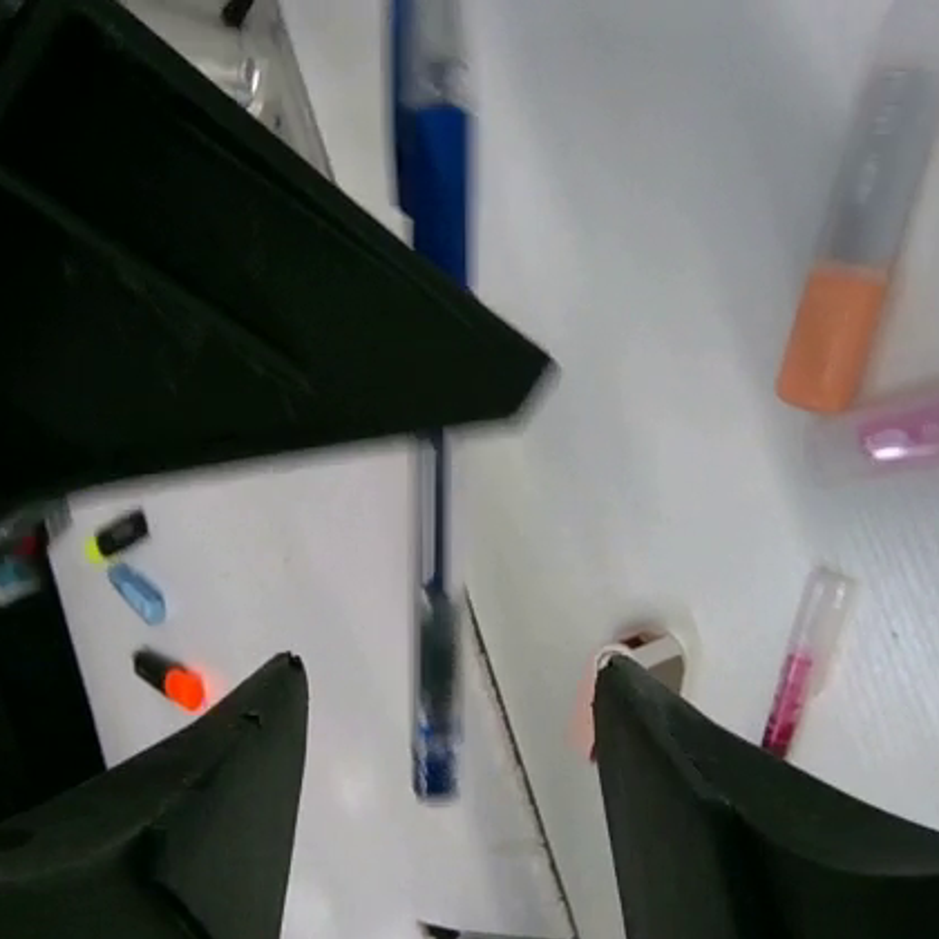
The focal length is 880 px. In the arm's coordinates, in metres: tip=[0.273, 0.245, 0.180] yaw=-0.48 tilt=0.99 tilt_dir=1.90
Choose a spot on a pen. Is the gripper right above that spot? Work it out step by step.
Pen: at (821, 613)
Going straight down, the gripper lands at: (905, 513)
Offset right in the picture ≈ -0.024 m
Offset up in the picture ≈ -0.039 m
Picture right, in the arm's axes = (cos(yaw), sin(yaw)) = (cos(-0.48), sin(-0.48)) = (0.887, -0.462)
Picture up, in the arm's axes = (-sin(yaw), cos(yaw)) = (0.462, 0.887)
Move = offset right * picture right + offset up * picture up = -0.024 * (0.887, -0.462) + (-0.039) * (0.462, 0.887) = (-0.039, -0.024) m
New position = tip + move = (0.273, 0.245) + (-0.039, -0.024) = (0.234, 0.221) m
Distance to move = sqrt((-0.039)^2 + (-0.024)^2) = 0.046 m
Lined up (within 0.02 m)? 0.046 >= 0.02, so no
